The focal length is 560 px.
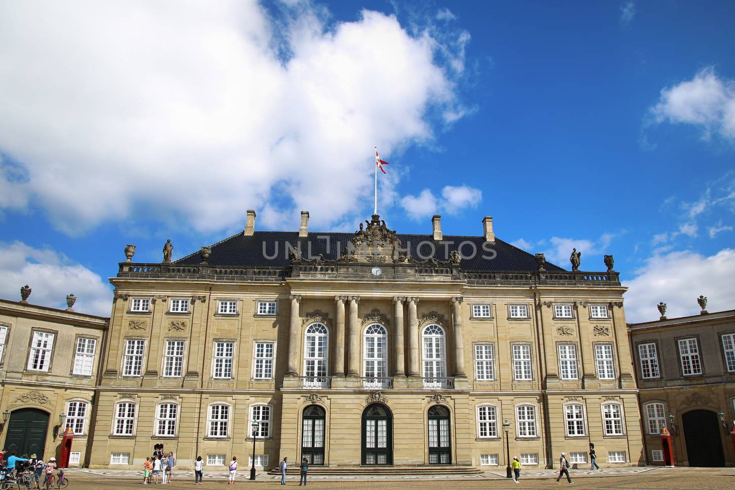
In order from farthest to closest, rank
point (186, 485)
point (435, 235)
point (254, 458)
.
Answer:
point (435, 235) > point (254, 458) > point (186, 485)

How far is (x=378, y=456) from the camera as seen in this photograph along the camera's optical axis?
3766 centimetres

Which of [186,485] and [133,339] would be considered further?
[133,339]

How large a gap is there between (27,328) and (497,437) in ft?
108

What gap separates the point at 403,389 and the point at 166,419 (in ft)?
53.7

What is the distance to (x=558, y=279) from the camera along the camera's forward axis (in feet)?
142

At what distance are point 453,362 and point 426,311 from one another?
4.25m

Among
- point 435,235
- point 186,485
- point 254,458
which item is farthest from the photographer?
point 435,235

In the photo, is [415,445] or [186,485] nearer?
[186,485]

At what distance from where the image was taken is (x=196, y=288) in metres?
41.4

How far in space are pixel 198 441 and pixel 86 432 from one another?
780 cm

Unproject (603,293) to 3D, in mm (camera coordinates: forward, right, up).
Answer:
(42934, 18234, -3775)

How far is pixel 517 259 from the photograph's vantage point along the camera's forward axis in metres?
47.6

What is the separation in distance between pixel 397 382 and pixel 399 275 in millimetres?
7726

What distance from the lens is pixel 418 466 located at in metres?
36.9

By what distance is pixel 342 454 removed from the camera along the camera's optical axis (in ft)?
122

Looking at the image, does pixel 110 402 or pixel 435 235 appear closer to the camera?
pixel 110 402

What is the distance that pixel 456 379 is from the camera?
39.2 m

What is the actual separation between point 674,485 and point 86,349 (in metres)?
37.6

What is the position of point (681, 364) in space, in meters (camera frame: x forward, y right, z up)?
(41.09, 23.33, -8.91)

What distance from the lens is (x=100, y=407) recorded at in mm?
38436

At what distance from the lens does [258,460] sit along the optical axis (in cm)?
3819

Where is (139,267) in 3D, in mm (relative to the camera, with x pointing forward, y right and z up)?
(41840, -16956, -1700)
